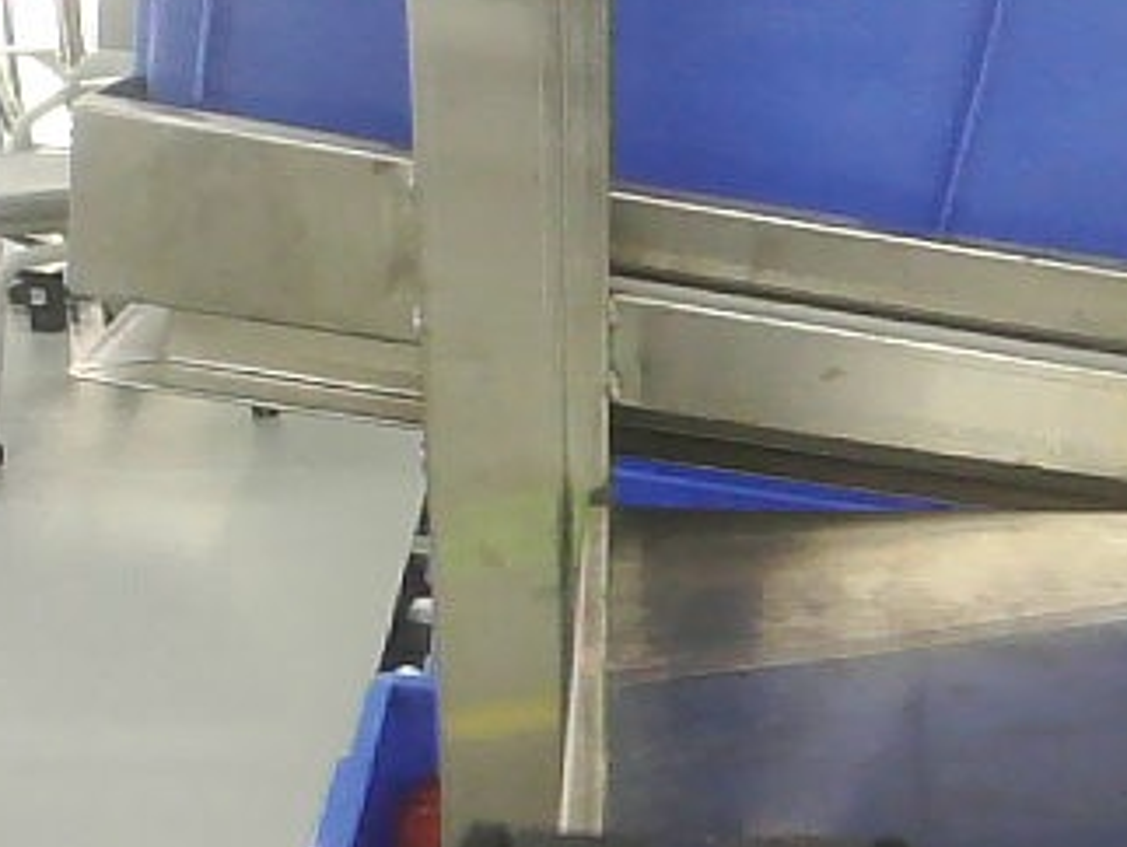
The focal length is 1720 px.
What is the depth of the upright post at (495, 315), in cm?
57.6
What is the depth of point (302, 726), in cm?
193.4
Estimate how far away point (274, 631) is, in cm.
214.8
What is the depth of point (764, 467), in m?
0.63
